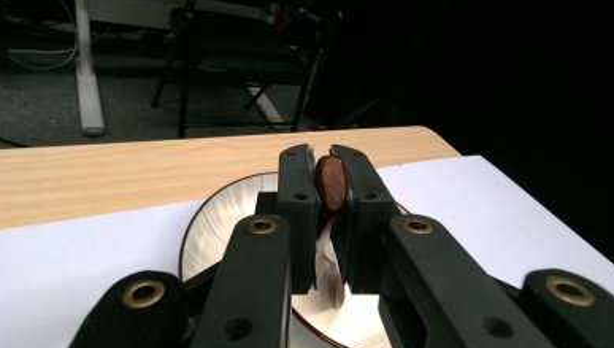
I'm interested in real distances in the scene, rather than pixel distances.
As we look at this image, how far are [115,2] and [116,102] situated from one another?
0.362 meters

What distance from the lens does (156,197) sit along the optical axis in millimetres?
291

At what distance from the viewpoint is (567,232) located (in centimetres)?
43.7

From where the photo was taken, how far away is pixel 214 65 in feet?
3.182

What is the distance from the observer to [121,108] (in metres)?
1.307

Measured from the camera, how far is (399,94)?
127.4cm

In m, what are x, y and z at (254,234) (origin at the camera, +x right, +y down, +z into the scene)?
(-0.011, 0.012, 0.069)

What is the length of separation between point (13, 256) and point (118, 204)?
0.271ft

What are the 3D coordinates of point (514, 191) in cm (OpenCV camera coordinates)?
(28.0, 2.4, 47.1)

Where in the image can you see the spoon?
(329, 181)

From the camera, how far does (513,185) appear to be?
0.482 m

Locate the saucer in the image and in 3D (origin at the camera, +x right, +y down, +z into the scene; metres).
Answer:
(214, 223), at (-0.065, 0.035, 0.243)

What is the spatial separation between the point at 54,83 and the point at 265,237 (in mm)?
1608

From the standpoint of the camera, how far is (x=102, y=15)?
48.85 inches

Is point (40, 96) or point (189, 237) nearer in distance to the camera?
point (189, 237)

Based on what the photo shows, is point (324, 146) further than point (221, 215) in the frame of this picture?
Yes

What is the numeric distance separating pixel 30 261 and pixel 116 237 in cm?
4.7

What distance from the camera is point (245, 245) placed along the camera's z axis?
65mm

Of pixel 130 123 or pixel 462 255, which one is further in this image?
pixel 130 123
